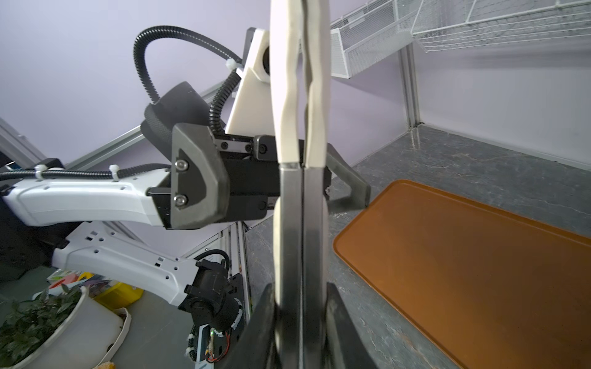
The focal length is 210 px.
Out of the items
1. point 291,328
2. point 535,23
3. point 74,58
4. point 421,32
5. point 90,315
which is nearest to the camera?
point 291,328

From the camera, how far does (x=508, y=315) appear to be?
28.8 centimetres

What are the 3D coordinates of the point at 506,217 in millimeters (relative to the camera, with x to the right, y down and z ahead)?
(384, 71, 383)

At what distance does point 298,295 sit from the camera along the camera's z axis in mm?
69

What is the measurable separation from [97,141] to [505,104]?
1014mm

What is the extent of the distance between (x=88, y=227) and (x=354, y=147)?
717 mm

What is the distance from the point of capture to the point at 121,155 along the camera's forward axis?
54.7 cm

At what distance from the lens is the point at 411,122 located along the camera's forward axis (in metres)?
0.77

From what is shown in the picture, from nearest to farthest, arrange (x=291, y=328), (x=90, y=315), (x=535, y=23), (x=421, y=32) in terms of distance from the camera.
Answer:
(x=291, y=328) < (x=535, y=23) < (x=421, y=32) < (x=90, y=315)

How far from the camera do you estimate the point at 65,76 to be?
46.9 centimetres

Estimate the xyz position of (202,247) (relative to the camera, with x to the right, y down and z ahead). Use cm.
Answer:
(-33.3, 22.9, 71.6)

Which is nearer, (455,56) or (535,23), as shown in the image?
(535,23)

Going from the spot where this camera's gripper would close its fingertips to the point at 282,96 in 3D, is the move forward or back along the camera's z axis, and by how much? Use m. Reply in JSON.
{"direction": "back", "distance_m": 0.029}

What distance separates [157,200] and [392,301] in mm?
391

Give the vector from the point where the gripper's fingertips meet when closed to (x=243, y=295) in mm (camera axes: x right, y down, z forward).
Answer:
(-131, 213, 397)

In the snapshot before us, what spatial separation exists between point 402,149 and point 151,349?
846 millimetres

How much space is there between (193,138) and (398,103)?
78.7cm

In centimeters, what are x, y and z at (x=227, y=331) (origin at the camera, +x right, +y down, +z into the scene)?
(-14.8, 30.1, 43.0)

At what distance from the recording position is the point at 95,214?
10.56 inches

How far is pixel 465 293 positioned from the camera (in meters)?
0.33

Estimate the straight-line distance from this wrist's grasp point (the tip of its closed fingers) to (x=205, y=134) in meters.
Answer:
0.10

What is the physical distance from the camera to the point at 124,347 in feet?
1.72

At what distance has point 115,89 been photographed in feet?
1.65

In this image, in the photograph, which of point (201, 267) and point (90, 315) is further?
point (90, 315)

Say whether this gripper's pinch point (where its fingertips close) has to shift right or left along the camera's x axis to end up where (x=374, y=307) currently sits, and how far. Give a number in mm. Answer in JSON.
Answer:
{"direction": "right", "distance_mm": 135}

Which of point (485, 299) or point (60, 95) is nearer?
point (485, 299)

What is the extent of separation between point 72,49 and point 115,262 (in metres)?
0.46
